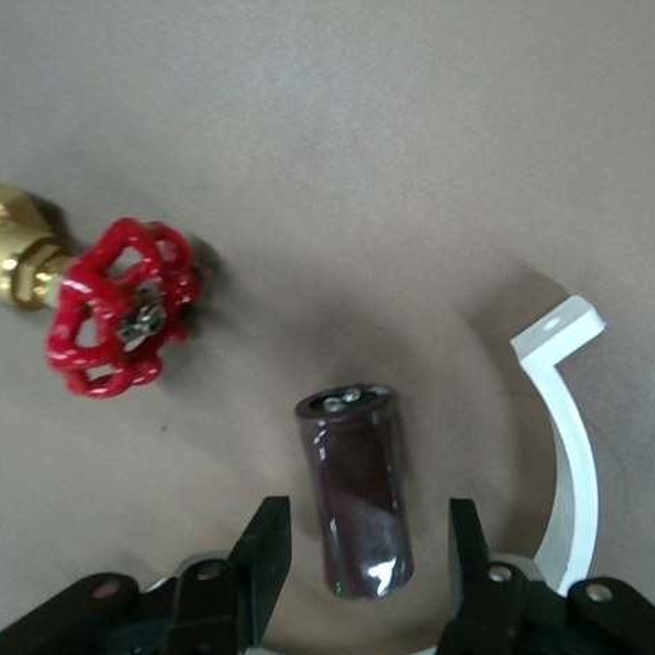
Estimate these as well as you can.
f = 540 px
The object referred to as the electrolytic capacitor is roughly 2.6 in long.
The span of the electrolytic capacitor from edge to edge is 1.0 in.
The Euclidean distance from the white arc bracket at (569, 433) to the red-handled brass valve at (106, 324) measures 5.0 in.
